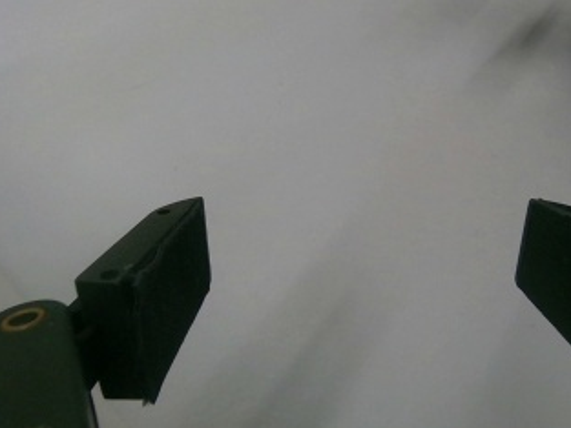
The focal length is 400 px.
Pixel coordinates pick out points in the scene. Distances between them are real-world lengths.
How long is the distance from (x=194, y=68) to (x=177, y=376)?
207mm

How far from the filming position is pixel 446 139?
246 mm

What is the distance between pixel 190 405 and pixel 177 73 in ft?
0.700

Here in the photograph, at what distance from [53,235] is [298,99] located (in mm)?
162

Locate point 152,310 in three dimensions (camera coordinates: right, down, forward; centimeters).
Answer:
(-2.3, 1.7, 7.2)

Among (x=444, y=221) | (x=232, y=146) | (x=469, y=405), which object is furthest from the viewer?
(x=232, y=146)

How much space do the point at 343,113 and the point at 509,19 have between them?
20.7cm

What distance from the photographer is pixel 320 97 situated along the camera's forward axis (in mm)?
268

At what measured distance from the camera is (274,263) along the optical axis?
194 mm

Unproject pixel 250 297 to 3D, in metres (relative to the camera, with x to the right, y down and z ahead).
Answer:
(-0.015, 0.038, 0.183)

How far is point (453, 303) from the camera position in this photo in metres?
0.182

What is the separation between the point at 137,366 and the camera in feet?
0.228

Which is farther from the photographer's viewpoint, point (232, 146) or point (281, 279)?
point (232, 146)

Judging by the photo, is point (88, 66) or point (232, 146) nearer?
point (232, 146)

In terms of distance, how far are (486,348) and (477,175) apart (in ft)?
0.346

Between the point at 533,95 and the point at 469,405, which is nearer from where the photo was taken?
the point at 469,405

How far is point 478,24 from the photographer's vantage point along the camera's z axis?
0.326 m

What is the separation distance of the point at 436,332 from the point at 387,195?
0.079m

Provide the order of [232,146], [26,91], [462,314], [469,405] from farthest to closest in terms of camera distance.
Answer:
[26,91] > [232,146] > [462,314] > [469,405]

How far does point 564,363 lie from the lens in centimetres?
16.6

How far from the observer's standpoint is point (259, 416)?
155 millimetres

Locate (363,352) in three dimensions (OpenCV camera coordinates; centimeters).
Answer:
(3.4, 6.0, 16.9)

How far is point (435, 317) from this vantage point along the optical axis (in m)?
0.178
